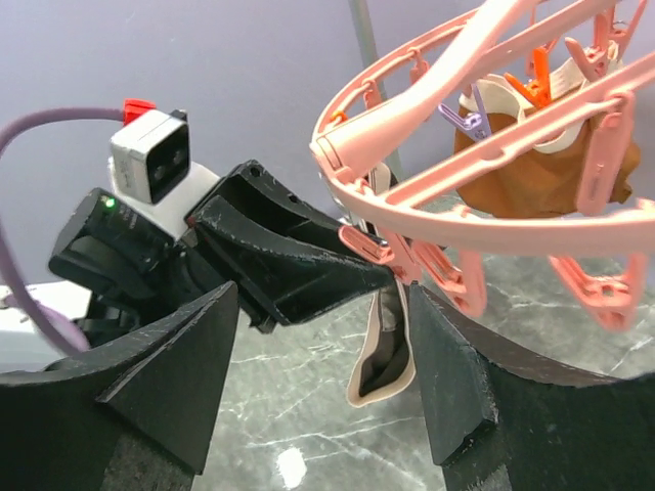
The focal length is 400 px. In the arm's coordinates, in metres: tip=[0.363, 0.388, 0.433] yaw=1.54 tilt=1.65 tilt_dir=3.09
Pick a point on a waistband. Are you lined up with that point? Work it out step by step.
Waistband: at (386, 358)
Where the gripper would land if lowered straight down: below the image
Gap right in the image ≈ -0.027 m
Gap up in the image ≈ 0.135 m
Image right, in the arm's axes = (cos(yaw), sin(yaw)) = (cos(1.54), sin(1.54)) = (0.031, 1.000)
Image up, in the arm's axes = (-sin(yaw), cos(yaw)) = (-1.000, 0.031)
Move = gap right × image right + gap up × image up = -0.027 × (0.031, 1.000) + 0.135 × (-1.000, 0.031) = (-0.136, -0.023) m
Goal = tip + move = (0.363, 0.388) + (-0.136, -0.023) = (0.227, 0.365) m
Length of the move = √((-0.136)² + (-0.023)²) = 0.138 m
Lined up (within 0.02 m)? 0.138 ≥ 0.02, so no
